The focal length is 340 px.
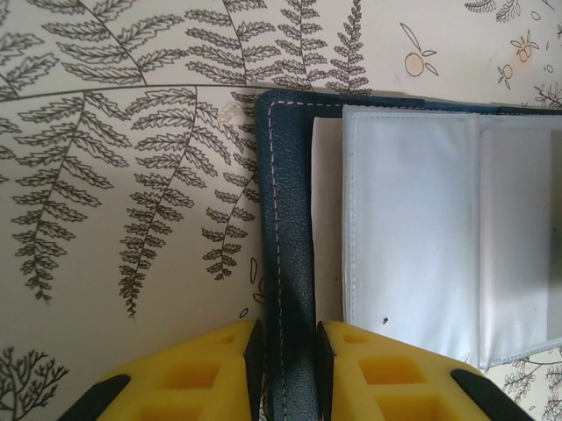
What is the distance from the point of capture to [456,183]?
0.114m

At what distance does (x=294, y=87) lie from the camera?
0.096 meters

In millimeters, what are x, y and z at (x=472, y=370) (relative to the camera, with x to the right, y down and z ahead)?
(35, 29, 62)

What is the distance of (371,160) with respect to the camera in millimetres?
96

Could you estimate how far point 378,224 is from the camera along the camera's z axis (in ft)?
0.326

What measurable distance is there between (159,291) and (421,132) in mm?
88

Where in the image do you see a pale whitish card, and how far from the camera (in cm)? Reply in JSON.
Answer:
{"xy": [327, 219], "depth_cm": 9.7}

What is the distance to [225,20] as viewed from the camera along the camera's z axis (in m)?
0.086

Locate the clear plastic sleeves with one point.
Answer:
[413,228]

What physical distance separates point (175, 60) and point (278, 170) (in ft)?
0.120

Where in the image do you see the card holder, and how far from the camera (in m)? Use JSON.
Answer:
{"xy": [283, 219], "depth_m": 0.091}

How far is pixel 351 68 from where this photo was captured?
0.104 meters

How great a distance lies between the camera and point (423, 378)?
64 millimetres

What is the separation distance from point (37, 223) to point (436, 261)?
11.1 centimetres

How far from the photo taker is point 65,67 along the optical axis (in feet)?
0.235

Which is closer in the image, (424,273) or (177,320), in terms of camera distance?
(177,320)

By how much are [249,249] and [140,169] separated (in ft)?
0.112

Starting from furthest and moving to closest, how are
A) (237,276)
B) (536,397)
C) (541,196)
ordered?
1. (536,397)
2. (541,196)
3. (237,276)

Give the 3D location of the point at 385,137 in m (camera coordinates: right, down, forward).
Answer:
(0.029, -0.021, 0.098)

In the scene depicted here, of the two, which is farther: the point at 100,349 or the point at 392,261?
the point at 392,261
